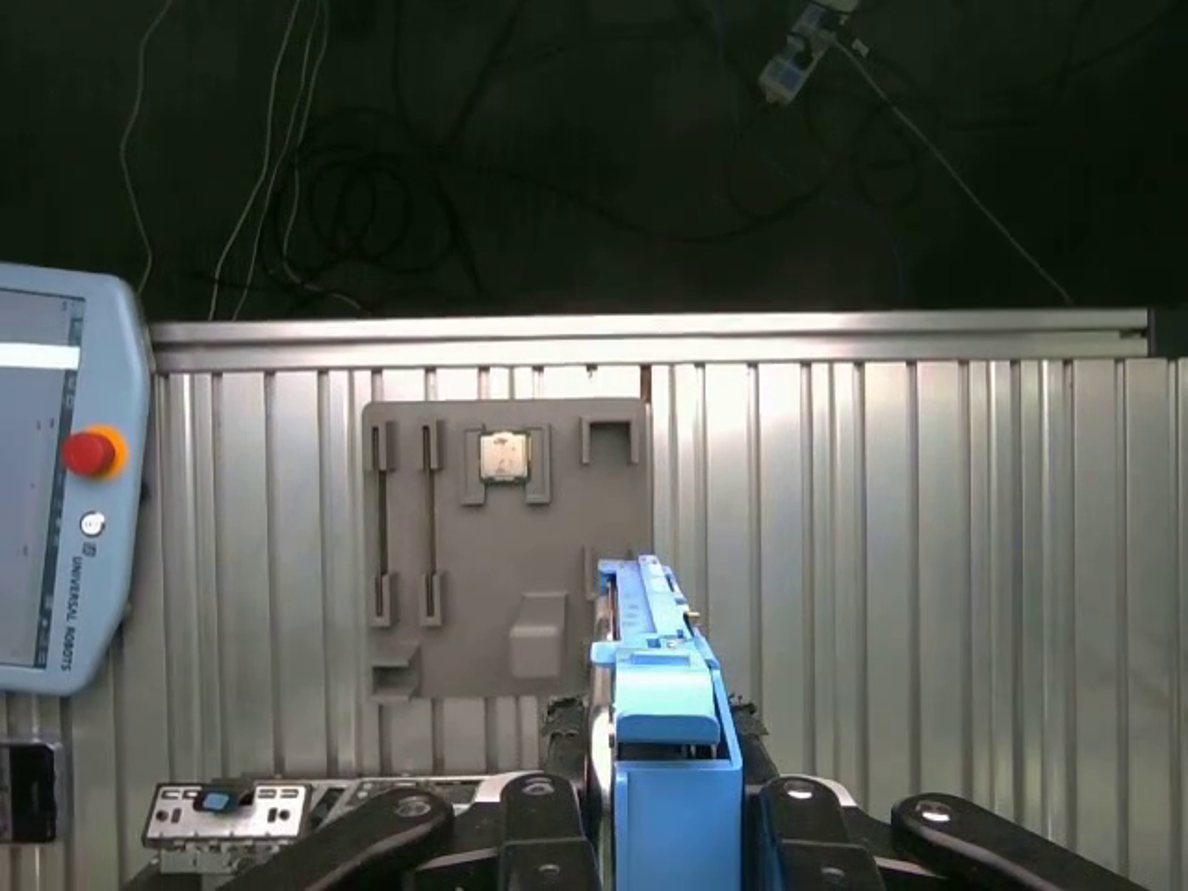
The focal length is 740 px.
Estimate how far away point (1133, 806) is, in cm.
55.3
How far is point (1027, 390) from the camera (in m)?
0.549
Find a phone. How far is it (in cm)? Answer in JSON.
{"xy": [30, 761], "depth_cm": 53.0}
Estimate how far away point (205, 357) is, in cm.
54.0
